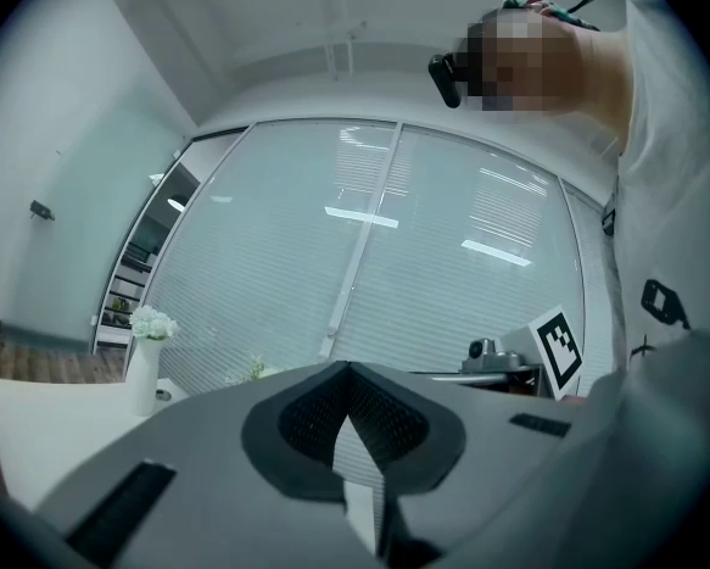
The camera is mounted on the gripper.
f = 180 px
[request] distance pixel (487, 313) and pixel (252, 144)
[centimetres]
[reply] 163.6
[request] Range to pixel (252, 144)? [centimetres]
[reply] 95.7
[request] quick q: pixel (413, 195) farther from cam than pixel (286, 364)?
[reply] yes
[request] How much distance separates the camera from pixel (451, 197)? [centimetres]
[reply] 71.8
[request] What depth does the camera see pixel (414, 265) at? [centimetres]
[reply] 64.4
[request] What is the Euclidean distance between pixel (316, 302) and pixel (414, 265)? [centimetres]
[reply] 37.7
